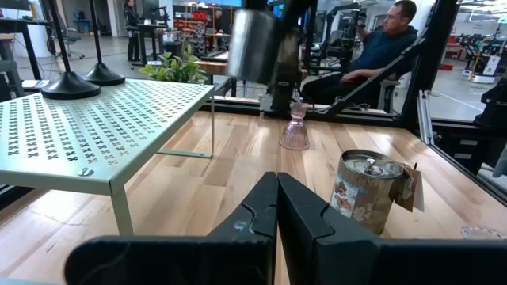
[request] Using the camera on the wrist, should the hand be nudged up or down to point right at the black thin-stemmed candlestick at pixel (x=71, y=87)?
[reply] Go up.
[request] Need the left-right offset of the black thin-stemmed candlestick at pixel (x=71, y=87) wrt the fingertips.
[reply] 26.0 cm left.
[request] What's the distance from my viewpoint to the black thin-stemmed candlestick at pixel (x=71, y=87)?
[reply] 34.5 cm from the camera.
